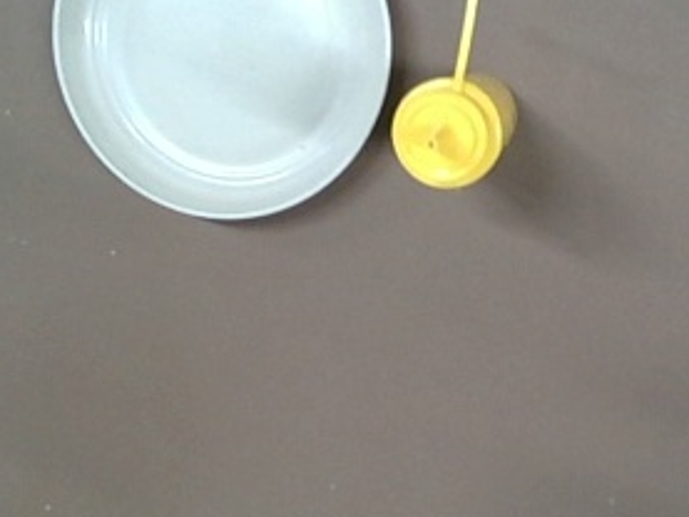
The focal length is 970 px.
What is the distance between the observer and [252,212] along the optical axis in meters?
0.563

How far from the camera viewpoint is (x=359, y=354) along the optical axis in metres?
0.589

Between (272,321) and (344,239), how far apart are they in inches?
2.76

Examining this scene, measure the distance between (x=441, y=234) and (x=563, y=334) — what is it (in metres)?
0.092

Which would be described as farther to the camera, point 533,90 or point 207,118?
point 207,118

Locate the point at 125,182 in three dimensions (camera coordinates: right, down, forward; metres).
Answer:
(-0.133, -0.047, 0.603)

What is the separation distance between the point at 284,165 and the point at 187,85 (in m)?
0.075

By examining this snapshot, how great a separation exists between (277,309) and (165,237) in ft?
0.270

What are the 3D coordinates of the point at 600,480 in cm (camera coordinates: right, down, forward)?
(15.4, 13.4, 56.9)

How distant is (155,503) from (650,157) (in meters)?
0.384

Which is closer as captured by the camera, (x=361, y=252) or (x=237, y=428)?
(x=361, y=252)

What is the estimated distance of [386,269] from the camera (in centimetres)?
57.5

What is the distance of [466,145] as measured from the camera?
40.3 cm

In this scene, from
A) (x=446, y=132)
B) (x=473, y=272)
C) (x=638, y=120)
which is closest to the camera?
(x=446, y=132)

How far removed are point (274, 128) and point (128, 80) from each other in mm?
93

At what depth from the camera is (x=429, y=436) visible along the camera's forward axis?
0.589 metres

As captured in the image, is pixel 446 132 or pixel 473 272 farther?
pixel 473 272

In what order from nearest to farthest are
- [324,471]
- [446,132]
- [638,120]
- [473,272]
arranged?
[446,132] → [638,120] → [473,272] → [324,471]

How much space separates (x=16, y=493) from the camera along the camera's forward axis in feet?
2.184

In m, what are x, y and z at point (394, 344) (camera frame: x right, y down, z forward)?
(0.031, 0.052, 0.583)

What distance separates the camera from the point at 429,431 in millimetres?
589

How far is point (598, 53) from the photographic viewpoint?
20.55 inches

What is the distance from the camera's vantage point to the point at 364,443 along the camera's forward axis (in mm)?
601
